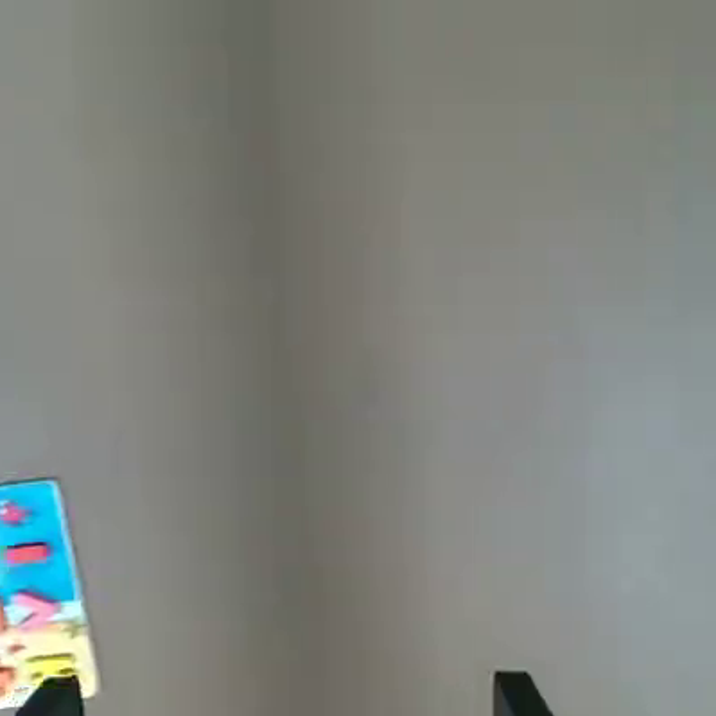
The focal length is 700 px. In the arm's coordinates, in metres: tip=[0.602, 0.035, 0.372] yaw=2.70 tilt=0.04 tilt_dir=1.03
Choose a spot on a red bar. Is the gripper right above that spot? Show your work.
Red bar: at (20, 555)
Where the gripper would land: (324, 430)
Gap right in the image ≈ -0.234 m
Gap up in the image ≈ -0.093 m
Image right, in the arm's axes = (cos(yaw), sin(yaw)) = (cos(2.70), sin(2.70)) = (-0.904, 0.427)
Image up, in the arm's axes = (-sin(yaw), cos(yaw)) = (-0.427, -0.904)
Move = gap right · image right + gap up · image up = -0.234 · (-0.904, 0.427) + (-0.093) · (-0.427, -0.904) = (0.251, -0.016) m
Goal = tip + move = (0.602, 0.035) + (0.251, -0.016) = (0.853, 0.019) m
Length of the move = √(0.251² + (-0.016)²) = 0.252 m
Lined up (within 0.02 m)? 0.252 ≥ 0.02, so no
